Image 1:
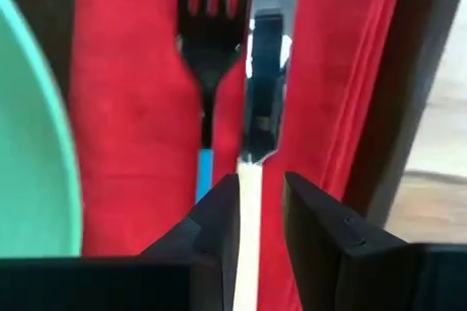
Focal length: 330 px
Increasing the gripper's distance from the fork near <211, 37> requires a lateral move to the right.
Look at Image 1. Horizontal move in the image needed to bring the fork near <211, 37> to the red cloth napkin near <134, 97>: left.
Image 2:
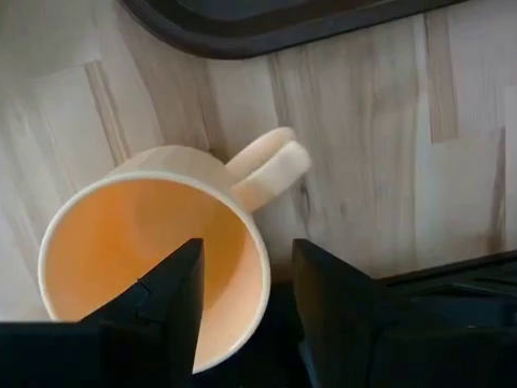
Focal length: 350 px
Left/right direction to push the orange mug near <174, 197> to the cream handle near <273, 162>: right.
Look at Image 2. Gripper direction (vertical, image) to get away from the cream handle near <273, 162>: down.
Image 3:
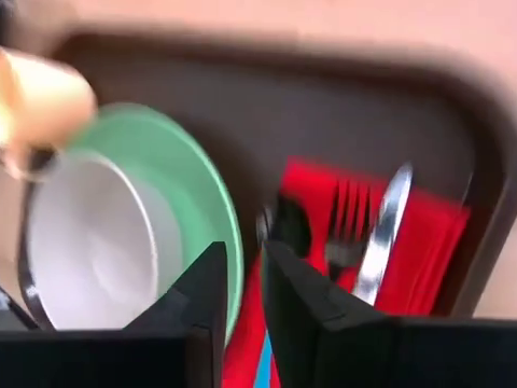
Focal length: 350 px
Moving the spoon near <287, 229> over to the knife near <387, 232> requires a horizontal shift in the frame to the right.
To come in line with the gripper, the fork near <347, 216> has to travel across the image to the left.
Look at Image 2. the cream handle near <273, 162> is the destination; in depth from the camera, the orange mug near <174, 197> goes closer
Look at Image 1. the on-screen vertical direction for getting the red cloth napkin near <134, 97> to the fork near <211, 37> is up
